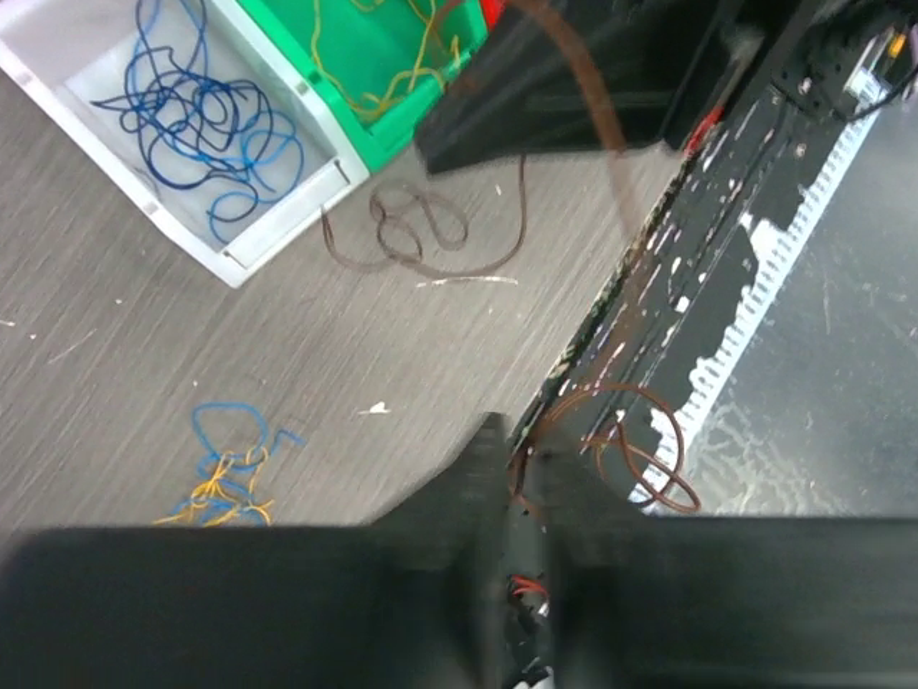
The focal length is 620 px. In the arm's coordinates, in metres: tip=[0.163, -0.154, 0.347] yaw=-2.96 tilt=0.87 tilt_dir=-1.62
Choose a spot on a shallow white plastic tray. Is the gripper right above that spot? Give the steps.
Shallow white plastic tray: at (58, 42)
Spot straight below the gripper: (412, 359)
Error right in the image: about -0.210 m
Error up in the image: about 0.194 m
Image right, in the arm's axes = (cos(yaw), sin(yaw)) = (cos(-2.96), sin(-2.96)) = (-0.984, -0.181)
Image up, in the arm's axes = (-sin(yaw), cos(yaw)) = (0.181, -0.984)
Move = error right * image right + error up * image up = -0.210 * (-0.984, -0.181) + 0.194 * (0.181, -0.984) = (0.242, -0.153) m
Goal = tip + move = (0.163, -0.154) + (0.242, -0.153) = (0.405, -0.307) m
Distance to move = sqrt(0.242^2 + (-0.153)^2) = 0.286 m
Lined up (within 0.02 m)? 0.286 >= 0.02, so no
